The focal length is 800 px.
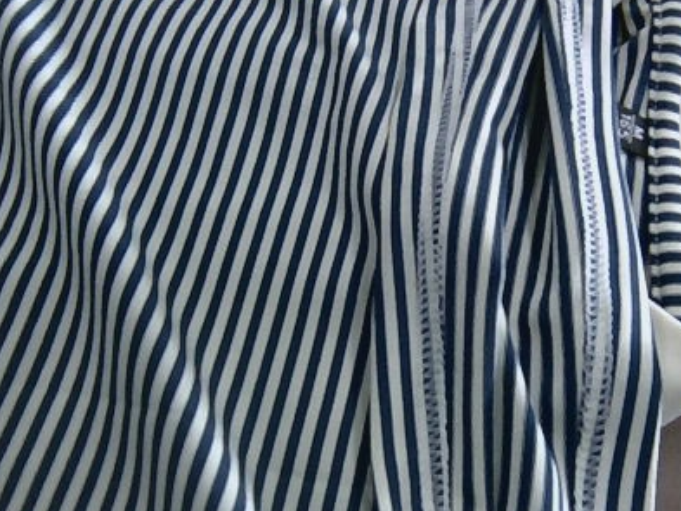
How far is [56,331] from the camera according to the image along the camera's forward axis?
8.81 inches

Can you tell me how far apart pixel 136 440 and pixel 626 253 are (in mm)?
140

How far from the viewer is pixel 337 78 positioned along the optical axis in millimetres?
254

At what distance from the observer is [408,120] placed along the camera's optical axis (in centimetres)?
24.1

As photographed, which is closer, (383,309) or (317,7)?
(383,309)

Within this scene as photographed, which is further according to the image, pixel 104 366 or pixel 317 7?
pixel 317 7

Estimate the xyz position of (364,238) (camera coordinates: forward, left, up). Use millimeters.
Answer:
(234, -7, 5)

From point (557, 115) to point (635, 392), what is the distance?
0.284 ft

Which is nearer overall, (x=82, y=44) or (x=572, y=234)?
(x=572, y=234)

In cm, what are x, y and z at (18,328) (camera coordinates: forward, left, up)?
(22.5, 8.7, -2.0)

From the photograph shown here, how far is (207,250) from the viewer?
0.769ft

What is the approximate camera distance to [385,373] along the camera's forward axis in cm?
20.8

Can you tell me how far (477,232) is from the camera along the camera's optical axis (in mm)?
216

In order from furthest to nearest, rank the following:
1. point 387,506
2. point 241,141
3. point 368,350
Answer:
point 241,141, point 368,350, point 387,506

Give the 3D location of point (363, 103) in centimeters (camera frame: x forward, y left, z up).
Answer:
(24.8, -0.7, 4.6)

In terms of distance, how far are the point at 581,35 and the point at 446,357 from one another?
119mm

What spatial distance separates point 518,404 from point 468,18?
0.437 ft

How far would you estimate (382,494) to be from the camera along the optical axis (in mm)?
194

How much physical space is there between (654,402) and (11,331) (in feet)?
0.566

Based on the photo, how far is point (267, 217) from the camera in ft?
0.781

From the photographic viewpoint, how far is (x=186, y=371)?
212mm

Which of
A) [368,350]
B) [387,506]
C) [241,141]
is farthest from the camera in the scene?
[241,141]
